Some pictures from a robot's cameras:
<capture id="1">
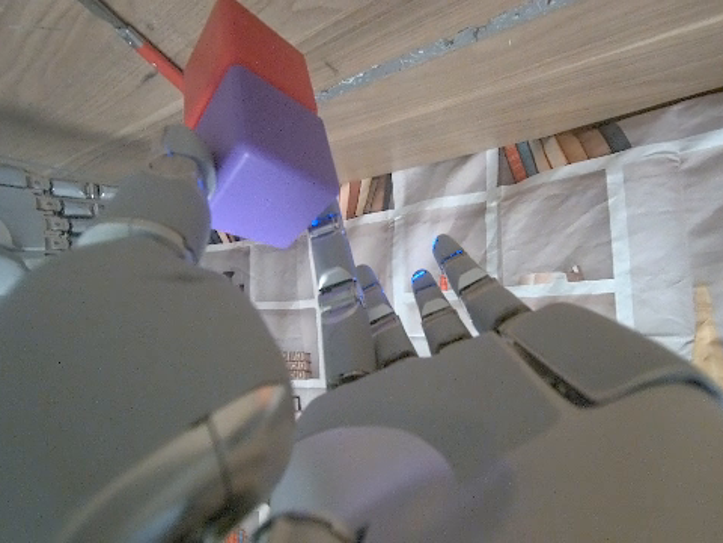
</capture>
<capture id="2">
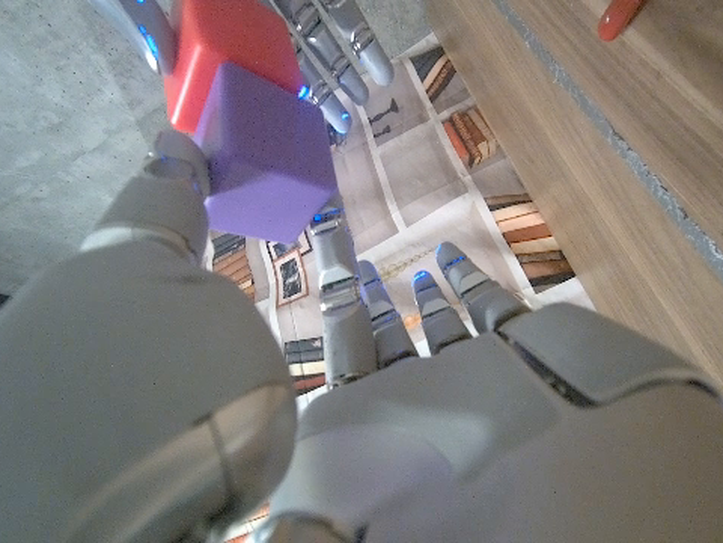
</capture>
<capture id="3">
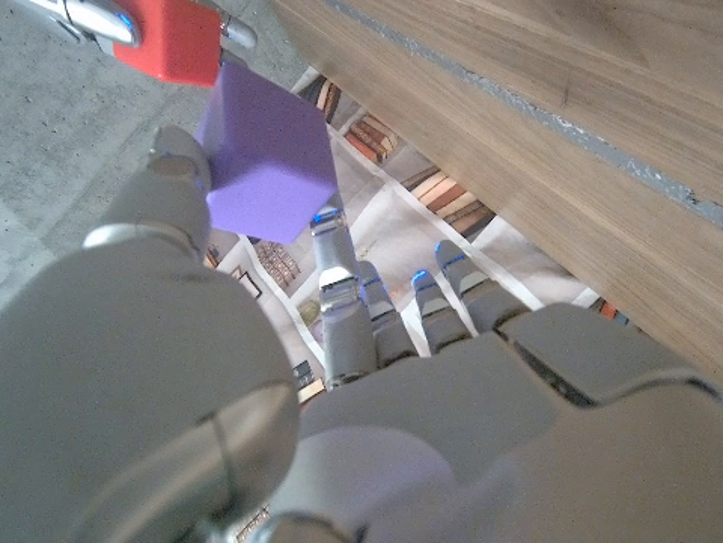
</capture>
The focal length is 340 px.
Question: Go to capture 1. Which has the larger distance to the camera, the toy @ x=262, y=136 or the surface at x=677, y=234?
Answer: the surface at x=677, y=234

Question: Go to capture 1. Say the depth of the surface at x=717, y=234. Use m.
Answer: 0.351 m

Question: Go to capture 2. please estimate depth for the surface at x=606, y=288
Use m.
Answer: 0.395 m

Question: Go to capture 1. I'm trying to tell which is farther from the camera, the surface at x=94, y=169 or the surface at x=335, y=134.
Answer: the surface at x=94, y=169

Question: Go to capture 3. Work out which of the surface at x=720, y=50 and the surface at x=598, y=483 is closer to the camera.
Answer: the surface at x=598, y=483

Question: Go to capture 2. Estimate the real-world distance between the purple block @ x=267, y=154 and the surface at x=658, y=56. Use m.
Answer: 0.246 m

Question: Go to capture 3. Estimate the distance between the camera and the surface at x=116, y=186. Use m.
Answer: 0.831 m

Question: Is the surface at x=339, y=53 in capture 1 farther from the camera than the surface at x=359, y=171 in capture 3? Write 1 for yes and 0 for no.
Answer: 0

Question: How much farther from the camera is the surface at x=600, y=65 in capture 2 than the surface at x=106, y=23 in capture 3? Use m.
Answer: 0.062 m

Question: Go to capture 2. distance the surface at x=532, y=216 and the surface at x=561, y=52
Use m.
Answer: 0.282 m

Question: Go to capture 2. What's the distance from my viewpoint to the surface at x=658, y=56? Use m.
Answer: 0.197 m

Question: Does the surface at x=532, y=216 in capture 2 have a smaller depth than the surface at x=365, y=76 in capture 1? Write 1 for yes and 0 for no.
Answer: 0

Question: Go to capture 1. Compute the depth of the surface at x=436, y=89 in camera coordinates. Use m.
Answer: 0.367 m

